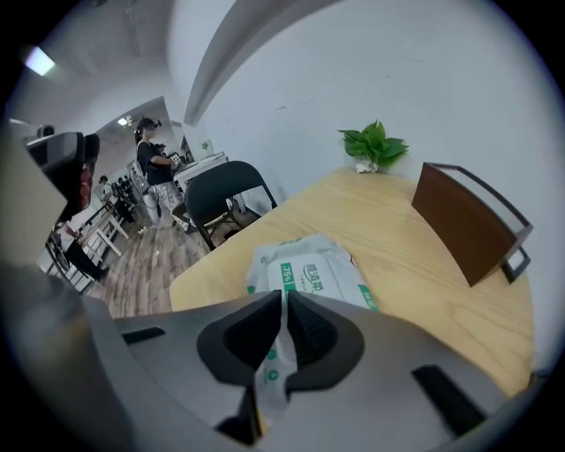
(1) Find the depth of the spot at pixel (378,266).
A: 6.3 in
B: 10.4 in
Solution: A: 6.3 in
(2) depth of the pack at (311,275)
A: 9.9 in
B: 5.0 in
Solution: B: 5.0 in
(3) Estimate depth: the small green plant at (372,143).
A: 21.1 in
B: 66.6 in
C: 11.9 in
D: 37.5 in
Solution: C: 11.9 in
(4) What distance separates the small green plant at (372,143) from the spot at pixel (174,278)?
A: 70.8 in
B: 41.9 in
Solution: A: 70.8 in
